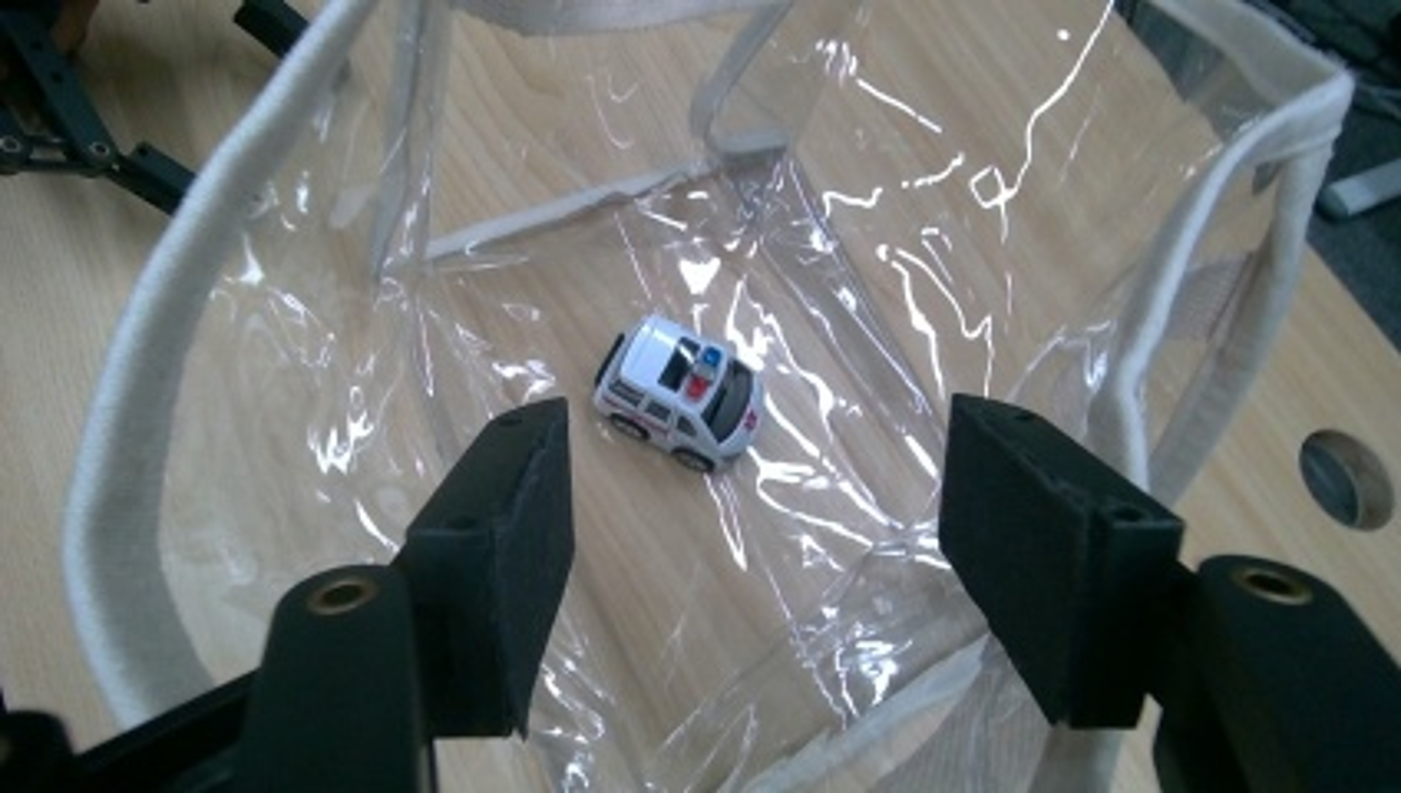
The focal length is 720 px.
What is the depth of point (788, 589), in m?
0.273
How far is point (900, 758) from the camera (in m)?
0.259
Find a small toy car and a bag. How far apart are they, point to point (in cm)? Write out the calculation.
Small toy car: pixel (679, 394), depth ≈ 25.1 cm
Bag: pixel (940, 199), depth ≈ 35.2 cm
Offset across the image ≈ 15.9 cm
Depth offset = 35.2 − 25.1 = 10.1 cm
Total distance = √(offset across the image² + depth offset²) = √(15.9² + 10.1²) = 18.8 cm
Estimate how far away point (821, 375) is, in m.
0.307
